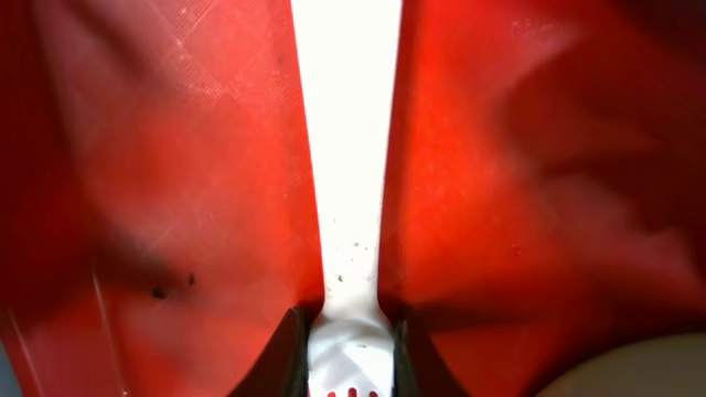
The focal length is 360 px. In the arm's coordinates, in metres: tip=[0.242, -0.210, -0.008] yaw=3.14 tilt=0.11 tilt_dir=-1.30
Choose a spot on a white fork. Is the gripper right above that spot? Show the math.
White fork: pixel (346, 29)
Going straight down, the gripper lands at: (350, 326)
Gap right in the image: about -0.001 m
Gap up in the image: about 0.072 m
Image right, in the arm's axes = (cos(yaw), sin(yaw)) = (cos(3.14), sin(3.14)) = (-1.000, 0.002)
Image up, in the arm's axes = (-sin(yaw), cos(yaw)) = (-0.002, -1.000)
Move = gap right * image right + gap up * image up = -0.001 * (-1.000, 0.002) + 0.072 * (-0.002, -1.000) = (0.001, -0.072) m
New position = tip + move = (0.242, -0.210) + (0.001, -0.072) = (0.243, -0.282) m
Distance to move = sqrt(0.001^2 + (-0.072)^2) = 0.072 m
Lined up (within 0.02 m)? 0.072 >= 0.02, so no
